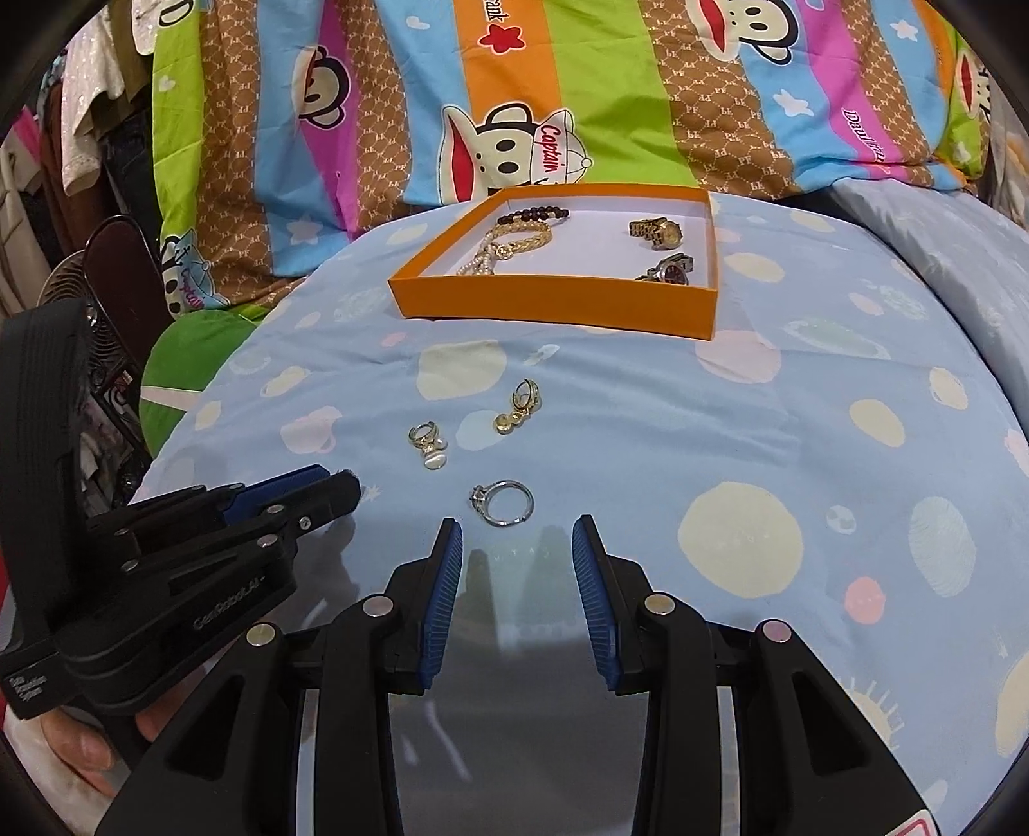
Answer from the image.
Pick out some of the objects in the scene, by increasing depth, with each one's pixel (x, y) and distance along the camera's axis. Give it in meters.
1. silver ring: [480, 497]; 0.156 m
2. gold earring: [426, 437]; 0.185 m
3. gold earring: [526, 399]; 0.190 m
4. dark bead bracelet: [546, 213]; 0.334 m

